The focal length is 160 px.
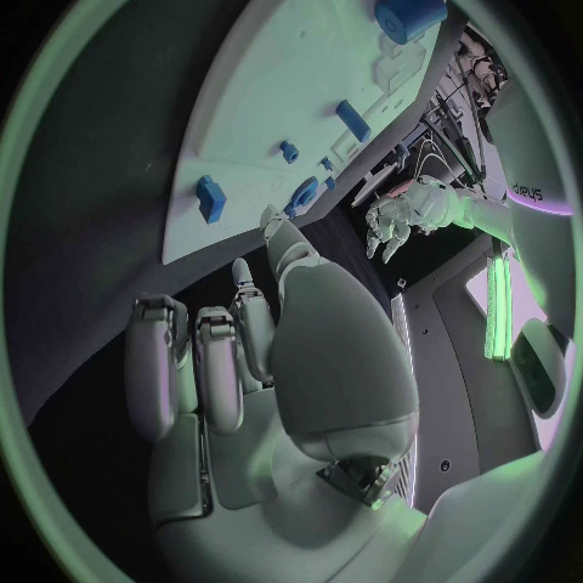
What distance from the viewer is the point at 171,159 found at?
0.255 ft

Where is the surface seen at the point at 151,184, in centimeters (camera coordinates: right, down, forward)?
(-9.0, -5.7, 7.7)

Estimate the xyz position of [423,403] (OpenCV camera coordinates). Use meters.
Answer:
(1.277, 0.852, 1.078)

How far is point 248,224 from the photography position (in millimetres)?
253

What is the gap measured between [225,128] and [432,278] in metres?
3.283

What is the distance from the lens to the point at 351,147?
0.245 m

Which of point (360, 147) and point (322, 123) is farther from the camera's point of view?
point (360, 147)

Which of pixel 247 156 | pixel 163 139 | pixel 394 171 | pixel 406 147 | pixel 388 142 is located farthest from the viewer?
pixel 394 171

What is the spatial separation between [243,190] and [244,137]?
0.258 ft

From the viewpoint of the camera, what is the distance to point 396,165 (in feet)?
3.871

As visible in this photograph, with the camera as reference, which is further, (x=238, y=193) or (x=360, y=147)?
(x=360, y=147)

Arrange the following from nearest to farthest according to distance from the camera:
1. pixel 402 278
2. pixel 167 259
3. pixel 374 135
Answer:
pixel 167 259 < pixel 374 135 < pixel 402 278

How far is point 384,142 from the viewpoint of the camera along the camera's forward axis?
37.1 centimetres

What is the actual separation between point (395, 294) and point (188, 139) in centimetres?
338.3

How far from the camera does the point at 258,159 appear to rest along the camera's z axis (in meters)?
0.123

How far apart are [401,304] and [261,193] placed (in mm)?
2995

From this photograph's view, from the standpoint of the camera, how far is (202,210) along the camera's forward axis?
0.373ft

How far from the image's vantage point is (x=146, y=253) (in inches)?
4.77

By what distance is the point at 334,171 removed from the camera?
318mm

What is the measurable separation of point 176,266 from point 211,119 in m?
0.173

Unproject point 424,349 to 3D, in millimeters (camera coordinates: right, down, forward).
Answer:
(1619, 553, 1482)

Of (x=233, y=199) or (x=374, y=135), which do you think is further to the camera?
(x=374, y=135)

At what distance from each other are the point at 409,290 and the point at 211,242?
3.253 meters
